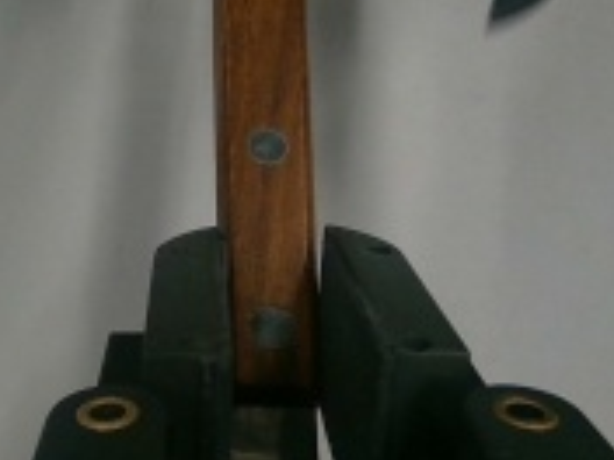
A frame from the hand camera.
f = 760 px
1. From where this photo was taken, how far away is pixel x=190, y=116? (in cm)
Around 18.7cm
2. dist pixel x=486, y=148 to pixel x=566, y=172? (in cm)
Around 2.0cm
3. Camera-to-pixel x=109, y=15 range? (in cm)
Around 19.5cm
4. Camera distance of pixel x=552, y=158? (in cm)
Around 19.8cm
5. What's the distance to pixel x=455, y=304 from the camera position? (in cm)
Around 17.9cm
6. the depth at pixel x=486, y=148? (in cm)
Around 19.6cm
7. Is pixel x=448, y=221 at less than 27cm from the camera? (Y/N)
Y
